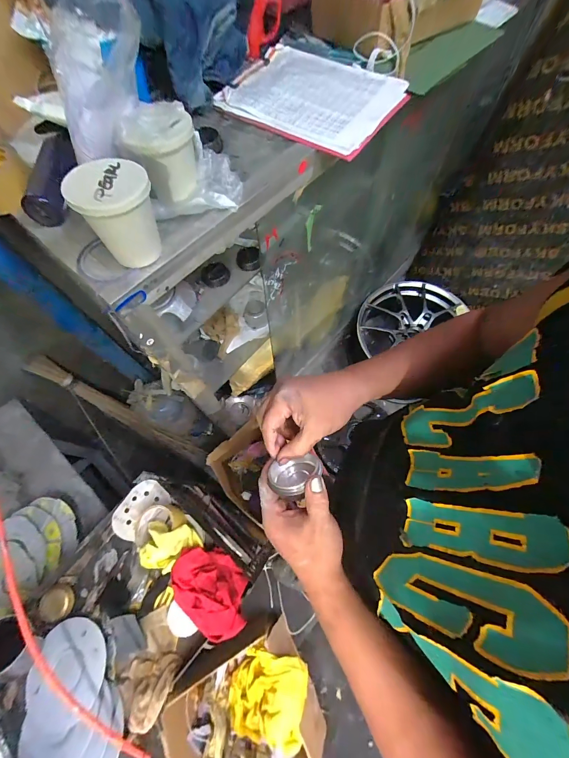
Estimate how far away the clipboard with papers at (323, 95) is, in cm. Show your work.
Endpoints: (214, 105), (408, 83)
True size ≈ 35.4 cm
Apparent size = √((408 − 214)² + (105 − 83)²) = 195 px
Focal length ≈ 300 px
Depth = focal length × true size / apparent size = 300 × 35.4 / 195 = 54.5 cm
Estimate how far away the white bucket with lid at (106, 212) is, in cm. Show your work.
Endpoints: (77, 165), (159, 257)
True size ≈ 15.2 cm
Apparent size = √((159 − 77)² + (257 − 165)²) = 123 px
Depth = focal length × true size / apparent size = 300 × 15.2 / 123 = 37.1 cm
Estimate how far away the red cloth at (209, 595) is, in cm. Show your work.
Endpoints: (213, 549), (213, 643)
True size ≈ 17.0 cm
Apparent size = 643 − 549 = 94 px
Depth = focal length × true size / apparent size = 300 × 17.0 / 94 = 54.3 cm
